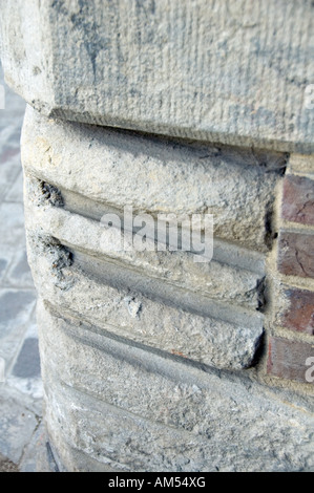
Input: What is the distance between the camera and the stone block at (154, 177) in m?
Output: 1.26 m.
